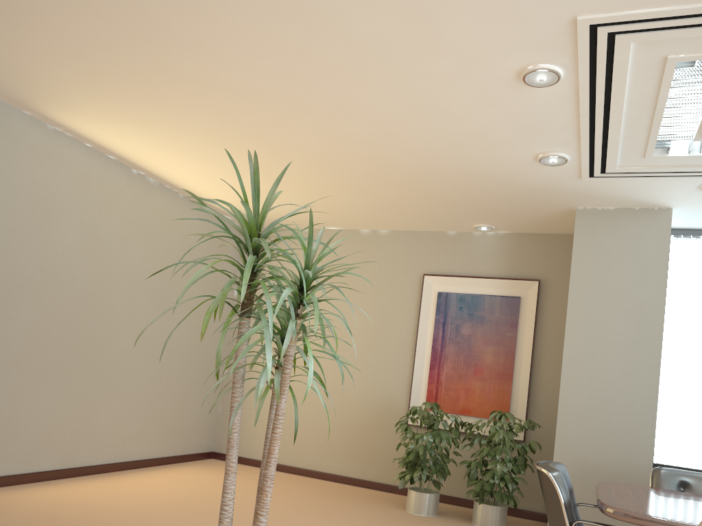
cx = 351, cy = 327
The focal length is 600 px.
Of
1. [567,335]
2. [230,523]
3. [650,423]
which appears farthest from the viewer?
[567,335]

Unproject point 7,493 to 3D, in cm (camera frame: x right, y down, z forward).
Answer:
(-272, 132, 478)

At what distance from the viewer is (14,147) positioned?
15.8 feet

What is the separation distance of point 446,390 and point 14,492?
4244 millimetres

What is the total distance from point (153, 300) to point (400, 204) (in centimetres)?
282

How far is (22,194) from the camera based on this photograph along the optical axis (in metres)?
4.93

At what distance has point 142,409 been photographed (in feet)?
21.2

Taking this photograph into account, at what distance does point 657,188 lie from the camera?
4.87 metres

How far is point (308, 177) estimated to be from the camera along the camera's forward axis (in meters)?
5.65

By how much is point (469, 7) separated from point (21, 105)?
3686mm

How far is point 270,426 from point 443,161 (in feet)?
10.5

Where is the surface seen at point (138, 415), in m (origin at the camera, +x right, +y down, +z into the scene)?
(-2.26, 0.94, 6.41)

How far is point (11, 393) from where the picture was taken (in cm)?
499

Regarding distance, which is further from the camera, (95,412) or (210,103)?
(95,412)

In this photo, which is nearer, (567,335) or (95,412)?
(567,335)

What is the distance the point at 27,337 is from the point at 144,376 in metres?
1.53

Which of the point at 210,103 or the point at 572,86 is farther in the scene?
the point at 210,103

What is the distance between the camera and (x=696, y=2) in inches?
104

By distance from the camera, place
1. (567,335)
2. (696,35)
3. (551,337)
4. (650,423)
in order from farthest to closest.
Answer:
(551,337) → (567,335) → (650,423) → (696,35)

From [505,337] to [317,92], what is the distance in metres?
3.62

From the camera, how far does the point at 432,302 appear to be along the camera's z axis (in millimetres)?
6915

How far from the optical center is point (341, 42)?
10.8ft

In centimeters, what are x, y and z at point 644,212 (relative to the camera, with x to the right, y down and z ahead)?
(261, -102, 537)
